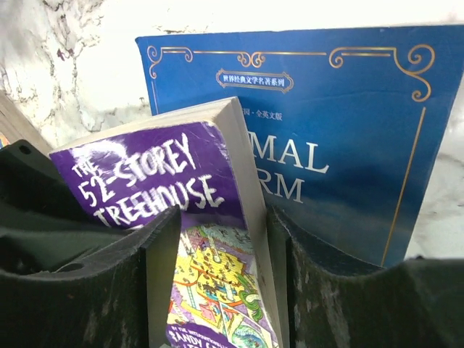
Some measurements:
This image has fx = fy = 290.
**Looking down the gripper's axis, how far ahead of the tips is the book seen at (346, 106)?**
6 mm.

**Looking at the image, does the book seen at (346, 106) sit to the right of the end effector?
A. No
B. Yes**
B.

